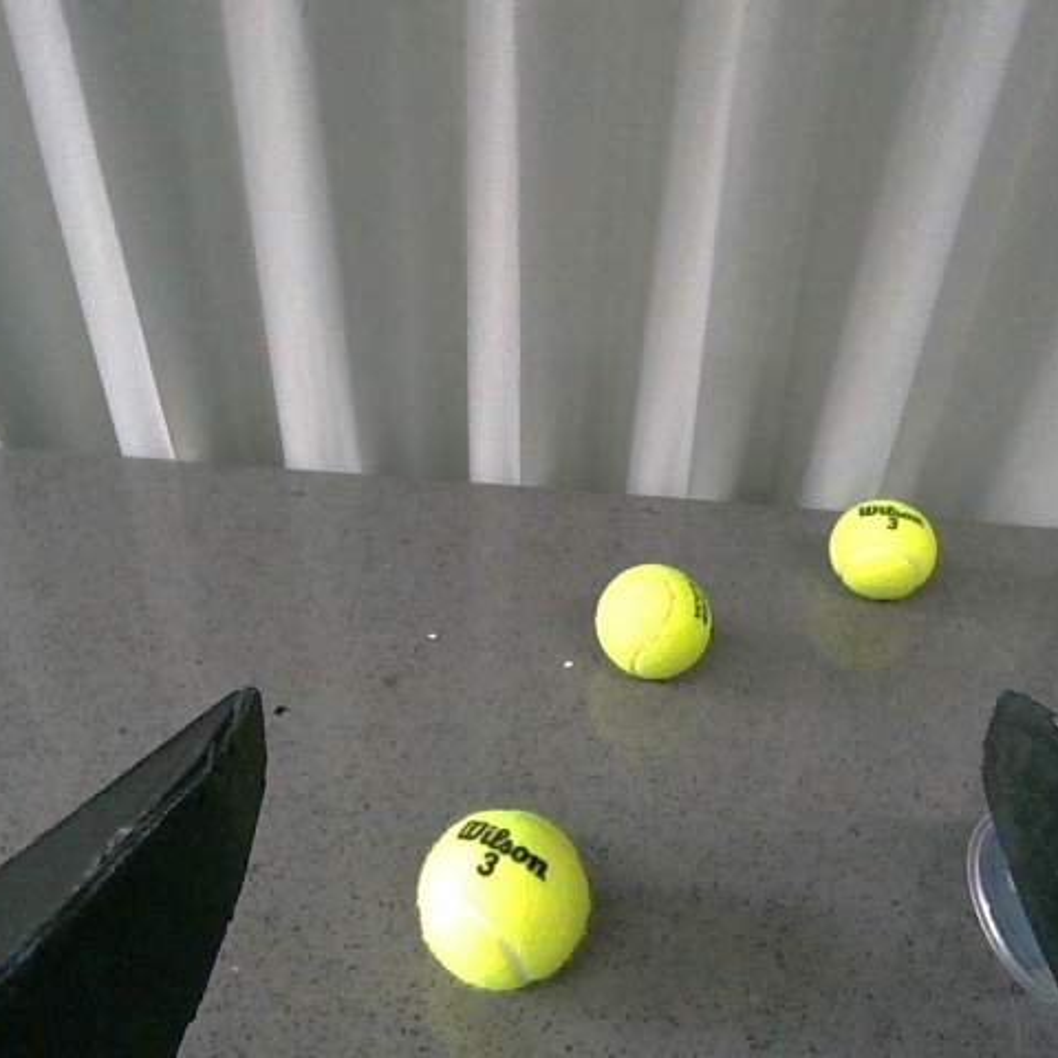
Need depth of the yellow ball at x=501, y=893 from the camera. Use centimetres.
approximately 32.2 cm
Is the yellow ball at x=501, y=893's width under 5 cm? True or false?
false
